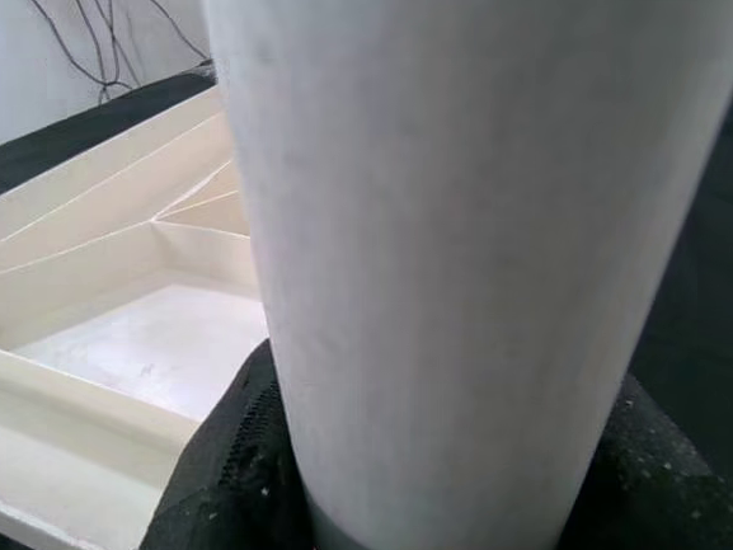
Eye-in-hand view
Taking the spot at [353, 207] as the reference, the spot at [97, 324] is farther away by 23cm.
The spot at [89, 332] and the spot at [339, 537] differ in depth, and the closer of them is the spot at [339, 537].
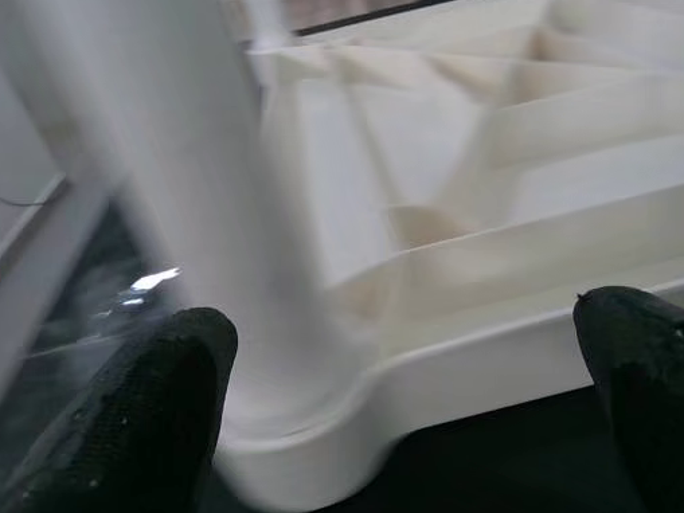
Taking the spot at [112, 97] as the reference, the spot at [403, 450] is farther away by 8cm.
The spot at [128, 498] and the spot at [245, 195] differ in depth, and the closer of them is the spot at [128, 498].
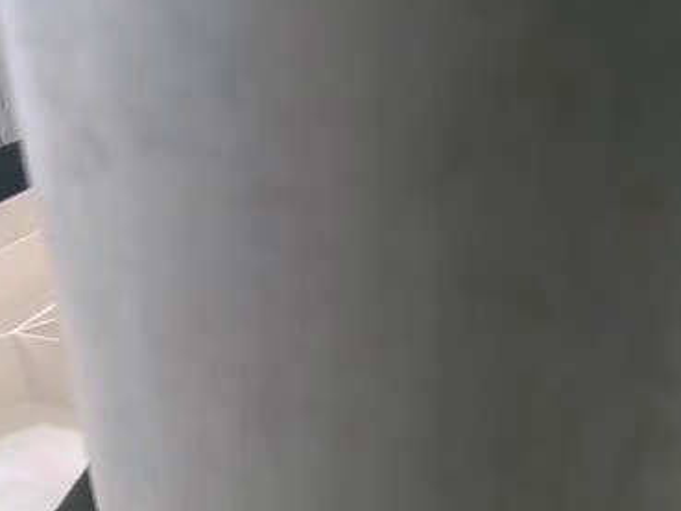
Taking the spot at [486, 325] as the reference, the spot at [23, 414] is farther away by 24cm.
